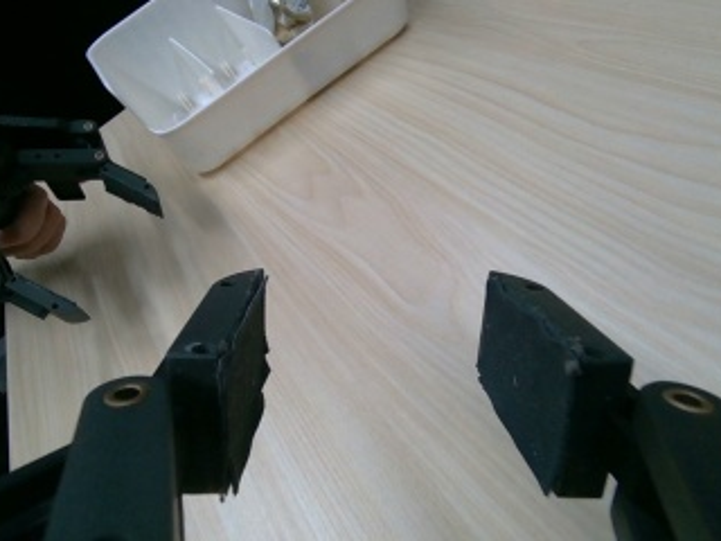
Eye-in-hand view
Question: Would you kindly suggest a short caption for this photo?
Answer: Open black gripper over a wooden table

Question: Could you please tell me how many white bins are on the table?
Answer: Just one.

Question: Depth reading at the white tray @ (300,68)? A rough figure will do. Answer in a sentence.
Answer: Relative to the camera, the white tray @ (300,68) sits at a depth of 36 cm.

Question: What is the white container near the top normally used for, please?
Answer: It is normally used for holding and organising small items.

Question: What depth would a depth sensor at the camera report for the point at (618,174)? A rough figure will do. Answer in a sentence.
Answer: In this image, the depth of the point at (618,174) is roughly 24 cm.

Question: Where along the depth axis is the point at (312,341), counting from the camera? A rough figure will do. Answer in a sentence.
Answer: Measured from the camera, the point at (312,341) is 24 cm away.

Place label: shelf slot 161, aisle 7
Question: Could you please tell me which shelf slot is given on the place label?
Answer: The label gives shelf slot 161.

